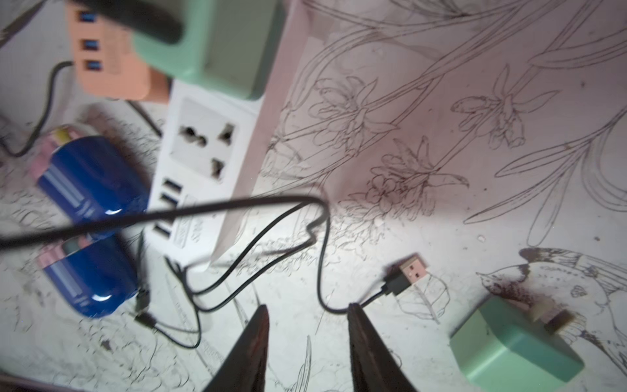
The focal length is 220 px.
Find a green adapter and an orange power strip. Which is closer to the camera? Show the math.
Green adapter: pixel (220, 57), depth ≈ 6.9 cm
Orange power strip: pixel (114, 74), depth ≈ 12.1 cm
Compare the depths: 6.9 < 12.1
Closer to the camera: green adapter
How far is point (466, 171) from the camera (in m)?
0.126
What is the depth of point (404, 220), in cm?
14.0
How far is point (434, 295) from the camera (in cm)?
14.8
